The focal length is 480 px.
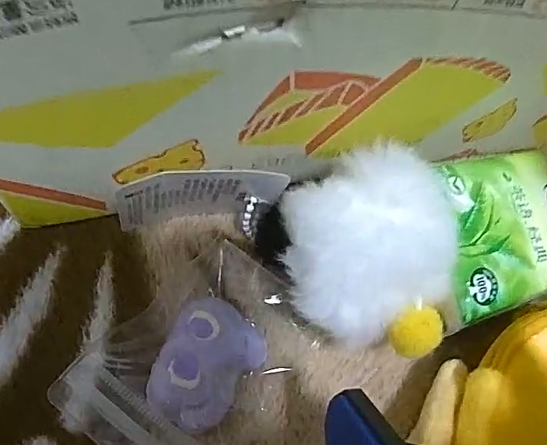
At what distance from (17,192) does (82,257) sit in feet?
0.123

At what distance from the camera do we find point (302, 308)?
13.5cm

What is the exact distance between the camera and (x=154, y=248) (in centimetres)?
16.1

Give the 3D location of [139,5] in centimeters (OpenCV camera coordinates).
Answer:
(-2.2, -4.0, 7.8)

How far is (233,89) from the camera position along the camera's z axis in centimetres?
11.2

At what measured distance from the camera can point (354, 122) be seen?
0.472 feet

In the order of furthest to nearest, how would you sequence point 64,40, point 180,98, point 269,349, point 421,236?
point 269,349, point 421,236, point 180,98, point 64,40

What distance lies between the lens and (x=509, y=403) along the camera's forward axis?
119 mm

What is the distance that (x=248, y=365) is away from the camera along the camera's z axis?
145 millimetres

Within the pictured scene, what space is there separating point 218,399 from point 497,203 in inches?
4.49

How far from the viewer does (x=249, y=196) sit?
0.159 metres

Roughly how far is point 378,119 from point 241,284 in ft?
0.230

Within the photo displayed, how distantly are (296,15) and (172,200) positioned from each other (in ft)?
0.262

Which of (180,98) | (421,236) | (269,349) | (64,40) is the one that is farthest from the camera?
(269,349)

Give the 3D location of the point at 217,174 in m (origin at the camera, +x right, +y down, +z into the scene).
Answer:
(-0.017, -0.014, 0.146)

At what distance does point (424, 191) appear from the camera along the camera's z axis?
13.4cm

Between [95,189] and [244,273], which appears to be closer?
[95,189]

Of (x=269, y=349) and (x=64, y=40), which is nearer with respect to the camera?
(x=64, y=40)

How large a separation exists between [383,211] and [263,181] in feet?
0.139

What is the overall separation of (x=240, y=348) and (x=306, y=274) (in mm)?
34

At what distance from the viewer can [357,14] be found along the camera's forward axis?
9.8 centimetres

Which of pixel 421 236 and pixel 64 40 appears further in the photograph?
pixel 421 236

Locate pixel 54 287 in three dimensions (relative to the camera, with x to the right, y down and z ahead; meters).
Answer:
(-0.073, 0.022, 0.147)
